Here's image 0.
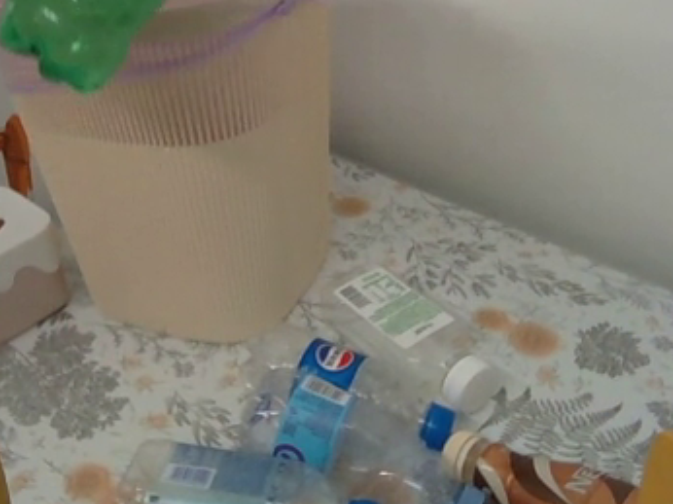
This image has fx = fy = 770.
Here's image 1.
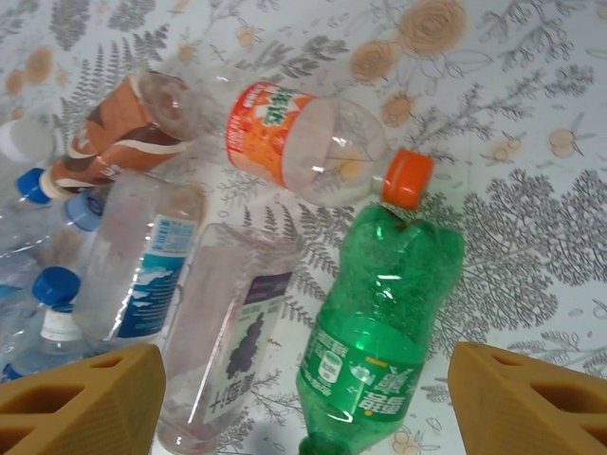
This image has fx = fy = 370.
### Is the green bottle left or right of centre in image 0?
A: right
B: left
B: left

